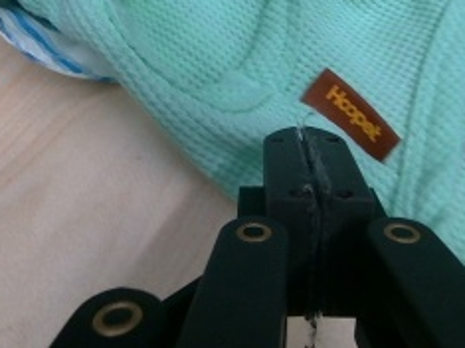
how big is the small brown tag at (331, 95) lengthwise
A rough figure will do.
~3 cm

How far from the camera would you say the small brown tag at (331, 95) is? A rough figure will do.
~12 cm

